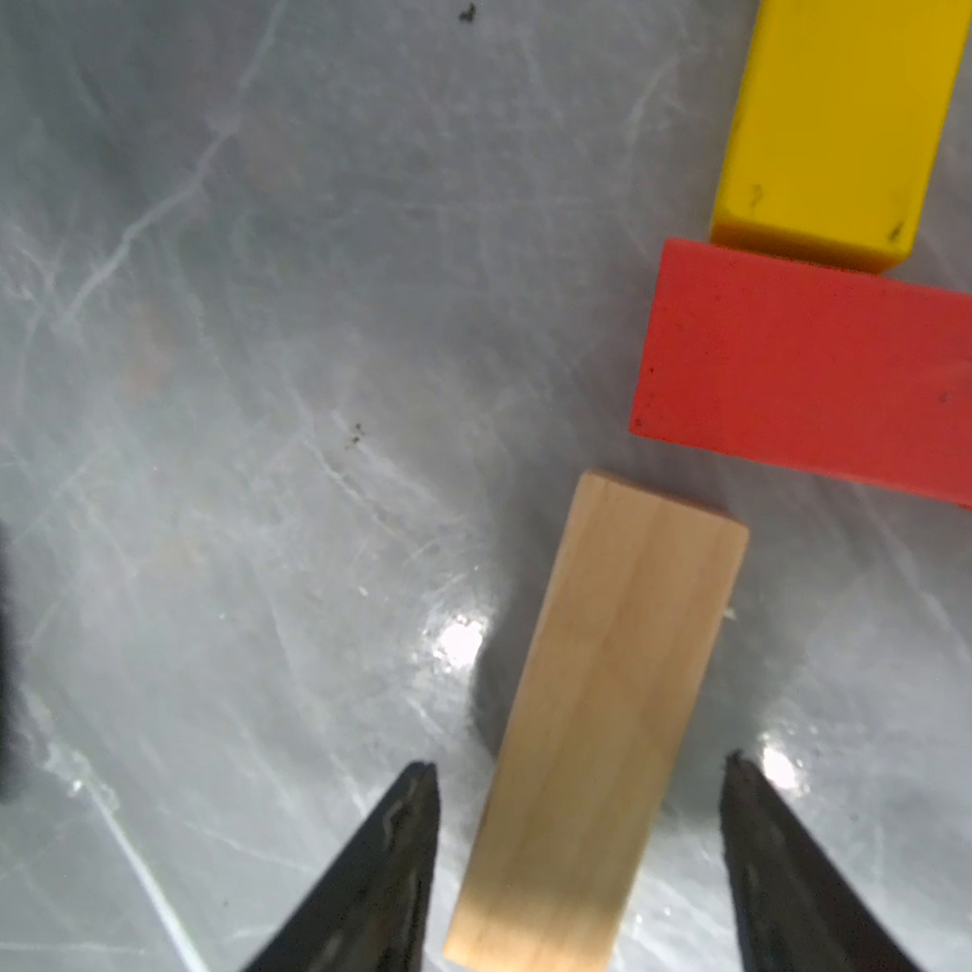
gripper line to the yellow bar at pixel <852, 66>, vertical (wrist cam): Up: 4.0 inches.
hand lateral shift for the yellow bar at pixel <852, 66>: Right: 1.7 inches.
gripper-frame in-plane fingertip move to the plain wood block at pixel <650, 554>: Right: 0.6 inches, up: 1.5 inches.
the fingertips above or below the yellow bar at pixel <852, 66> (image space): Below.
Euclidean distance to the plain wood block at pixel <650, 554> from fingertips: 1.7 inches.
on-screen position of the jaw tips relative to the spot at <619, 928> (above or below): Above.
